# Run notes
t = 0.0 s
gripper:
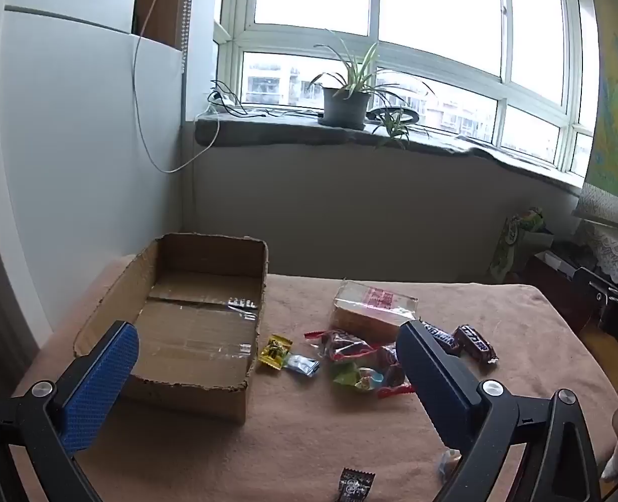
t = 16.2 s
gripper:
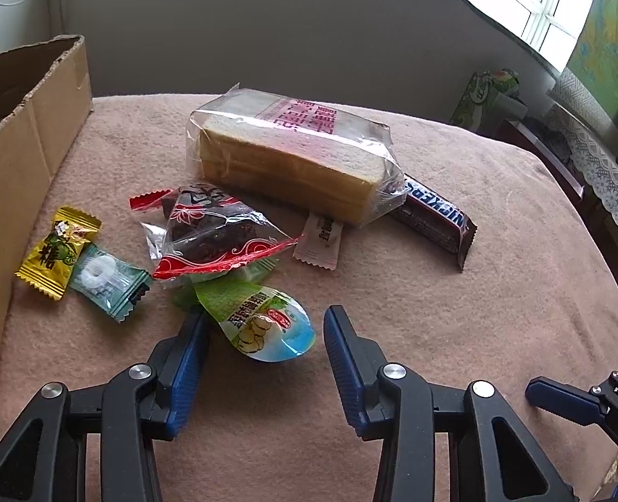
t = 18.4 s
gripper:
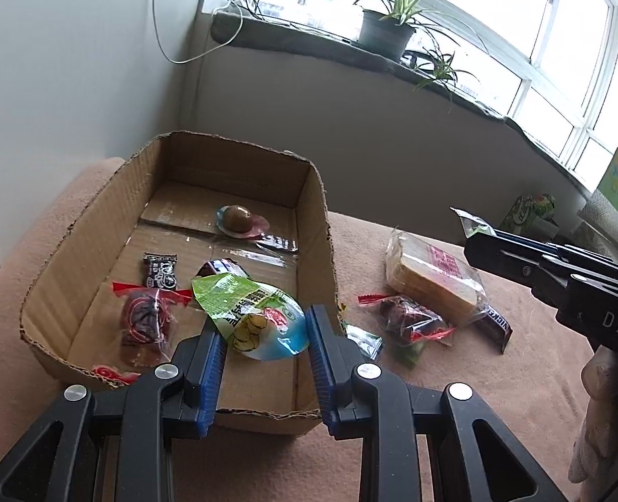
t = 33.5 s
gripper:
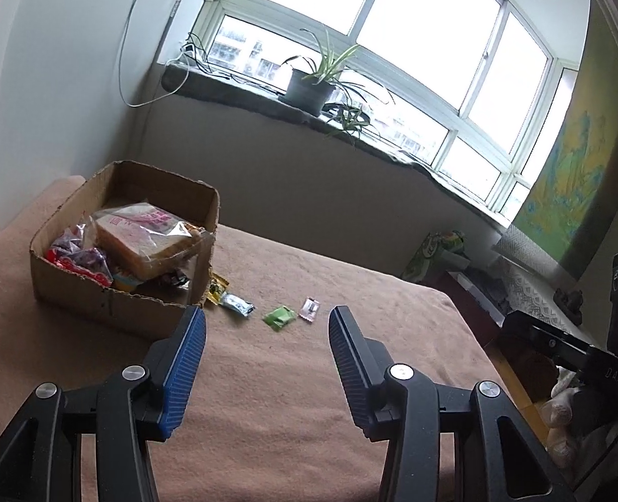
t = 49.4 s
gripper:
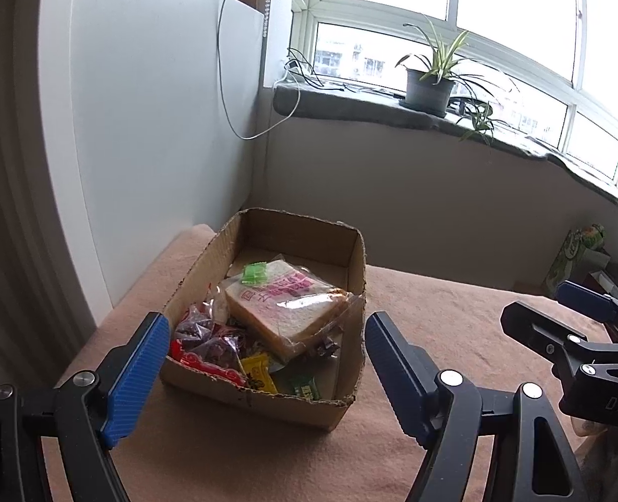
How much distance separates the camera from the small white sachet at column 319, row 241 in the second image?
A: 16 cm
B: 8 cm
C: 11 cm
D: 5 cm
A
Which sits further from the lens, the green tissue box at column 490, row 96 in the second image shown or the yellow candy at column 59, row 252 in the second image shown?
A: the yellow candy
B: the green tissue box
B
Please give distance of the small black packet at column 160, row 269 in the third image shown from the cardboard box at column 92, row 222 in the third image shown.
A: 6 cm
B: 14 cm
A
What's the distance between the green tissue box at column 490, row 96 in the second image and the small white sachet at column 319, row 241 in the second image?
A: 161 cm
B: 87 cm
B
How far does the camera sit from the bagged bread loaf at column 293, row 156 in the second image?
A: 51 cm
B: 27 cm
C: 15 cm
C
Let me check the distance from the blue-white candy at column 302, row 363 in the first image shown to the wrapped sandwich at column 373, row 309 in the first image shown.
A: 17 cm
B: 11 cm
B
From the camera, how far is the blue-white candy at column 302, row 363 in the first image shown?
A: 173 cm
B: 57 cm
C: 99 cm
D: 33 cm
D
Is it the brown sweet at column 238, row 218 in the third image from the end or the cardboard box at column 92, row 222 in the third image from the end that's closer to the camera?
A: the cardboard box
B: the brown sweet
A
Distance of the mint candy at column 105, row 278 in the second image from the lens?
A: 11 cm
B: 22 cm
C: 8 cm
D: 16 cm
A
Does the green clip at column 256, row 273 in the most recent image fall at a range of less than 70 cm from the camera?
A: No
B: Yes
B
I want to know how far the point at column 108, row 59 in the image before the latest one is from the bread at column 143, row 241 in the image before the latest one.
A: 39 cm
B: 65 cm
A
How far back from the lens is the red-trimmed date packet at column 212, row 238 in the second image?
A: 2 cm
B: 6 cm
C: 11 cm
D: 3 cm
C
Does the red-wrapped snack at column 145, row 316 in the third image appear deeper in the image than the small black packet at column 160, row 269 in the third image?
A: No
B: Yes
A
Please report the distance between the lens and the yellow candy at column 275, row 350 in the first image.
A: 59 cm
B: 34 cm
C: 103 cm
B
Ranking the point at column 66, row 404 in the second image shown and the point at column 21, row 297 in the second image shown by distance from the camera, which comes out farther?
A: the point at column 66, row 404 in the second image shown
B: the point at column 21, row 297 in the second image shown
B
